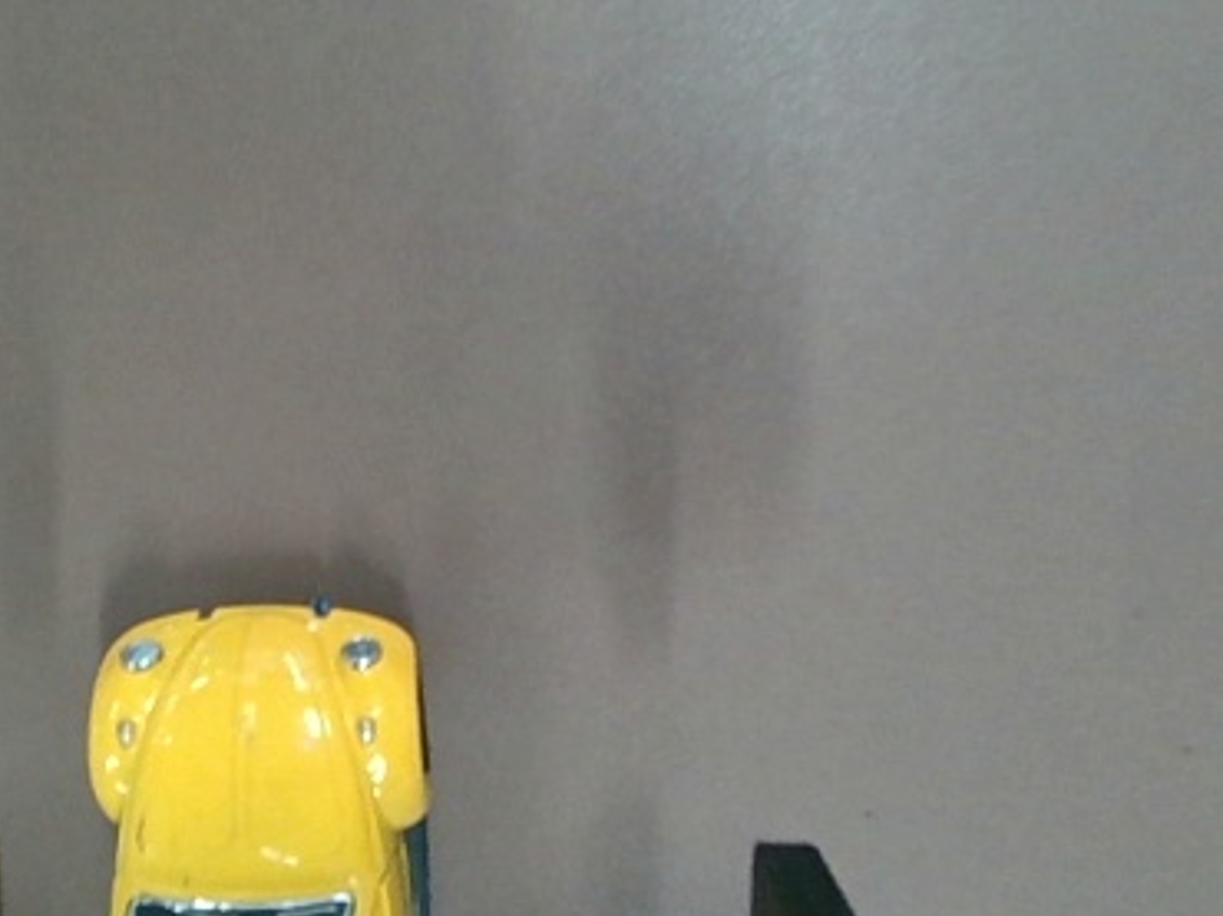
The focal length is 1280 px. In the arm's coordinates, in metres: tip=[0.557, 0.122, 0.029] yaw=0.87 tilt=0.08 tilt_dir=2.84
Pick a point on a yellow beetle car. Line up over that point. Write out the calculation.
Yellow beetle car: at (256, 907)
Spot straight below the gripper: (390, 853)
Error right in the picture ≈ -0.016 m
Error up in the picture ≈ -0.004 m
Picture right, in the arm's axes = (cos(yaw), sin(yaw)) = (cos(0.87), sin(0.87)) = (0.645, 0.764)
Picture up, in the arm's axes = (-sin(yaw), cos(yaw)) = (-0.764, 0.645)
Move = error right × picture right + error up × picture up = -0.016 × (0.645, 0.764) + (-0.004) × (-0.764, 0.645) = (-0.007, -0.015) m
Target = tip + move = (0.557, 0.122) + (-0.007, -0.015) = (0.550, 0.107) m
Length of the move = √((-0.007)² + (-0.015)²) = 0.017 m
Lined up before moving (within 0.02 m)? 0.017 < 0.02, so yes
